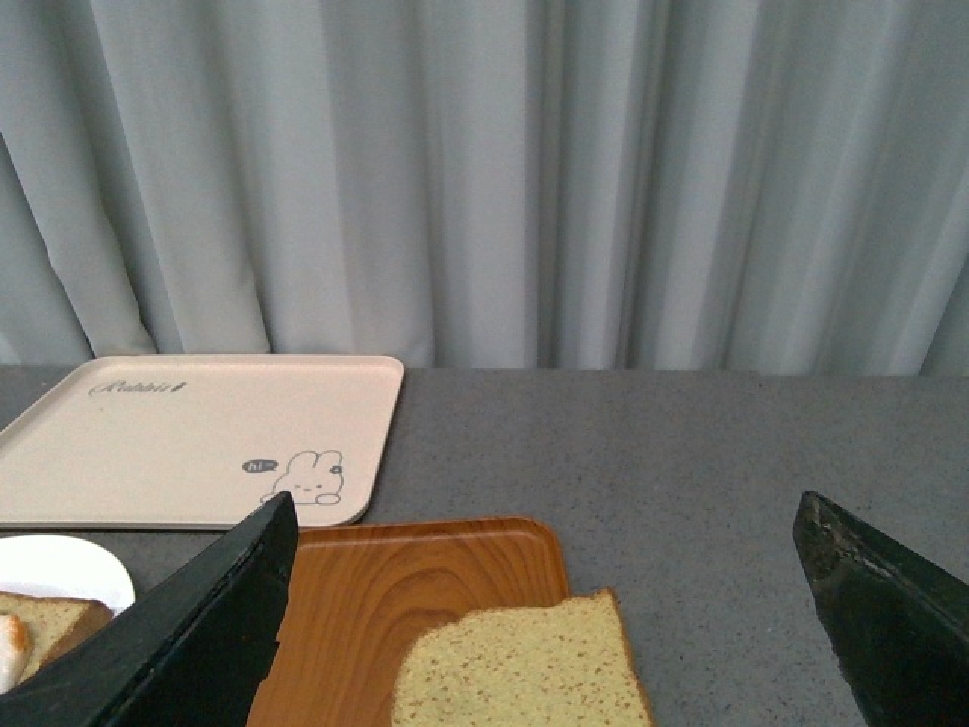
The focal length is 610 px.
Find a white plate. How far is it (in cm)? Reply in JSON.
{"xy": [38, 564], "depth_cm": 43.2}
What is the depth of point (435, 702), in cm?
34.3
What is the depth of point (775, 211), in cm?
64.1
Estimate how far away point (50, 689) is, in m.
0.060
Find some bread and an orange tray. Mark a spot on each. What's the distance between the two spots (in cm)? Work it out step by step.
Bread: at (512, 667), depth ≈ 35.5 cm
Orange tray: at (371, 586), depth ≈ 43.5 cm
Difference in the image plane ≈ 10.0 cm
Depth difference = 43.5 − 35.5 = 8.0 cm
Distance = √(difference in the image plane² + depth difference²) = √(10.0² + 8.0²) = 12.8 cm
